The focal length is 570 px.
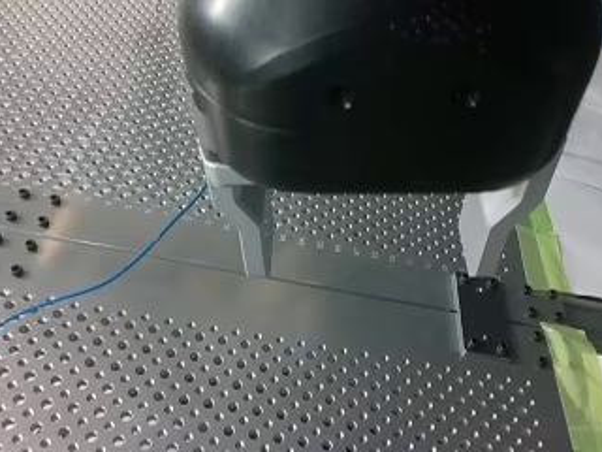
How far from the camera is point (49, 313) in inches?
19.55

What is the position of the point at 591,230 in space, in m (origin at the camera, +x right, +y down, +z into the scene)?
(0.367, 0.006, 0.711)

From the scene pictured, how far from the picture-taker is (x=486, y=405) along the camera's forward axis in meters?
0.513

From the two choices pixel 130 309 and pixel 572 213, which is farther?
pixel 572 213

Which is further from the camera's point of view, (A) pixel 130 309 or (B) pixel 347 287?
(B) pixel 347 287

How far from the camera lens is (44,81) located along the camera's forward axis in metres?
0.703

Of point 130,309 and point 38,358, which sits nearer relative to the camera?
point 38,358

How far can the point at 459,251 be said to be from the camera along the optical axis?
639mm

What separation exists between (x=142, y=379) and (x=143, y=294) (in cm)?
8.5

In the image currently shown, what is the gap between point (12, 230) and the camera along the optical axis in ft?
1.801

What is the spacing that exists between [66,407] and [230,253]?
205 mm

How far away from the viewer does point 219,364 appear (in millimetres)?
495

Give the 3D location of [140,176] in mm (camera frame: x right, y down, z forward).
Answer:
(-173, -54, 627)

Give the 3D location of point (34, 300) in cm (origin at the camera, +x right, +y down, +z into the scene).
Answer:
(-23.0, 6.4, 50.4)

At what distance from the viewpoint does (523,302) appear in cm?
60.4

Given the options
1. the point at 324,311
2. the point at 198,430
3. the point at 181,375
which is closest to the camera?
the point at 198,430

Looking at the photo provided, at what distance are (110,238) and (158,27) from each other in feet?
1.299

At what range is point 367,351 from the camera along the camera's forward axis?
527 millimetres

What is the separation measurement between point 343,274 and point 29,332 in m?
0.291

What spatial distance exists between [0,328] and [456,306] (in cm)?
41.9

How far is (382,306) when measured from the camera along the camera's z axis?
1.860 ft

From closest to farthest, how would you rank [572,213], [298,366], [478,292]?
1. [298,366]
2. [478,292]
3. [572,213]

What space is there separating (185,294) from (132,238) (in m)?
0.084
